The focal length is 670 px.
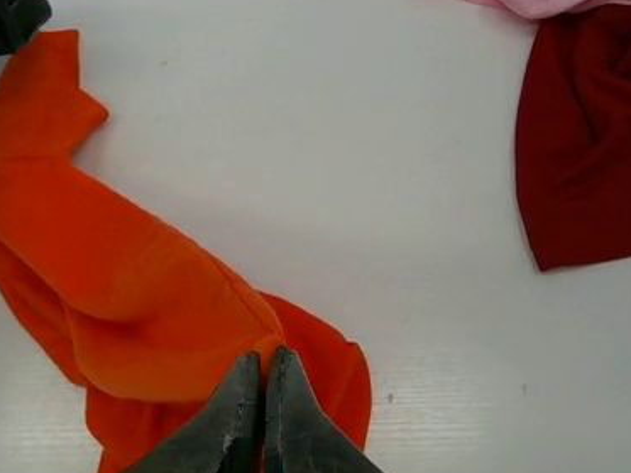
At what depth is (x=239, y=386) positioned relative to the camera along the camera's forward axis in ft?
0.381

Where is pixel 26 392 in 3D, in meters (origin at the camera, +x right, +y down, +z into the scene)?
(-0.194, 0.105, 0.435)

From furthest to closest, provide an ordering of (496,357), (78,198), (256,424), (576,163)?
(576,163) → (496,357) → (78,198) → (256,424)

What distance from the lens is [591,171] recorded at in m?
0.493

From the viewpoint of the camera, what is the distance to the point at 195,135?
1.678 feet

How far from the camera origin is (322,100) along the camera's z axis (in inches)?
20.72

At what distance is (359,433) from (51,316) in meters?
0.215

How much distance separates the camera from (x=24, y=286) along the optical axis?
0.440 meters

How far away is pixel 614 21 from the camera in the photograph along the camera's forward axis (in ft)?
1.743

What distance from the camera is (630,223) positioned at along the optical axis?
19.27 inches

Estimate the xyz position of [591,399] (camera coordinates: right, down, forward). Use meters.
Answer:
(0.186, 0.110, 0.449)

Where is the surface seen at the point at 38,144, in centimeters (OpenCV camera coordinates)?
(-19.6, -6.5, 46.8)

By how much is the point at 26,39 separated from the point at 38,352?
21.3 cm

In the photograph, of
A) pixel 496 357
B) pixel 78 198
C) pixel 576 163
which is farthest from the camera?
pixel 576 163

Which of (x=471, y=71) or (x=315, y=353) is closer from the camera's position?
(x=315, y=353)

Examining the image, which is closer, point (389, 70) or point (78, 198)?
point (78, 198)

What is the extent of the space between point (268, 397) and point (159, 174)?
0.408 m

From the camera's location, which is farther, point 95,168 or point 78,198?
point 95,168

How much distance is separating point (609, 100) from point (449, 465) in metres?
0.291

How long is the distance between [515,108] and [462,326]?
18.1 cm

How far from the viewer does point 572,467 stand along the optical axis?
0.433 metres

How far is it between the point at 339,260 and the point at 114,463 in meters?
0.203

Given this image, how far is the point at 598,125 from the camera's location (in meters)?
0.502
